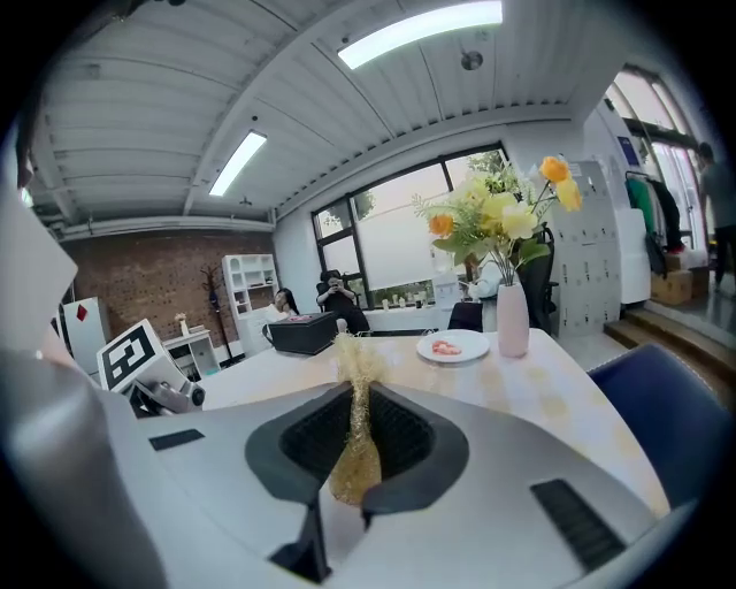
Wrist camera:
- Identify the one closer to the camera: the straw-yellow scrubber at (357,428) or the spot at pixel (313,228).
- the straw-yellow scrubber at (357,428)
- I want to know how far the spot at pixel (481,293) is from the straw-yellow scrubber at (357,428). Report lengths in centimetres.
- roughly 120.2 centimetres
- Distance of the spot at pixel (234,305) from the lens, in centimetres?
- roughly 263.7 centimetres
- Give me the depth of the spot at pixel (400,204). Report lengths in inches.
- roughly 99.6 inches
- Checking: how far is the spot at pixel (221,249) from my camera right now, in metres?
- roughly 2.576 metres
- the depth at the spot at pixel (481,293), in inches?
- roughly 39.6 inches
